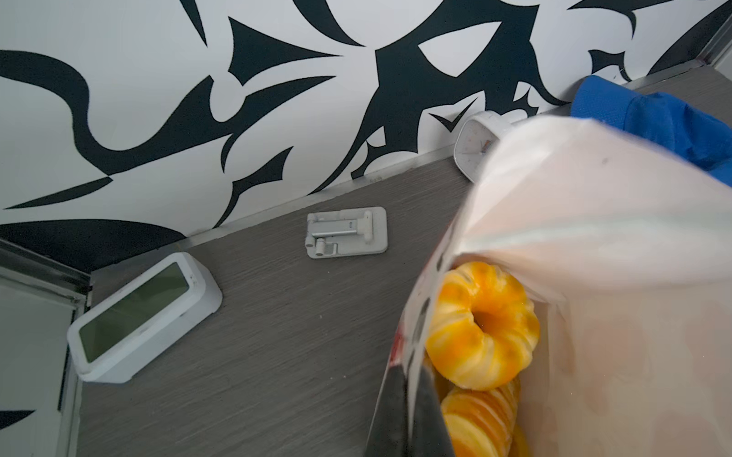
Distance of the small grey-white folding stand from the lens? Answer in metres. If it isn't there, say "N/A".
0.420 m
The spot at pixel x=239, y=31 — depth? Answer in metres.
0.303 m
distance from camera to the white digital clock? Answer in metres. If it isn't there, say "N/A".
0.381 m
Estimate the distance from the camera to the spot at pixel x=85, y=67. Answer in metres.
0.297 m
